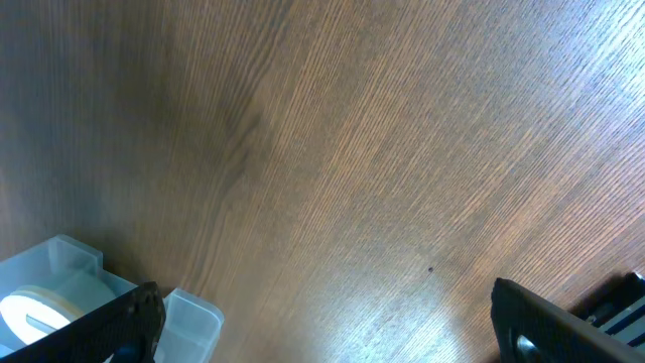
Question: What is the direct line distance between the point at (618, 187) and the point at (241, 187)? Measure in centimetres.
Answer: 29.7 cm.

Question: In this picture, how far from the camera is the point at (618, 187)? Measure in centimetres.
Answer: 23.0 cm.

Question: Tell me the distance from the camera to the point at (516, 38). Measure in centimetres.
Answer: 20.8 cm.

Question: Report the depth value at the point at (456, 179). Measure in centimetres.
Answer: 25.6 cm.

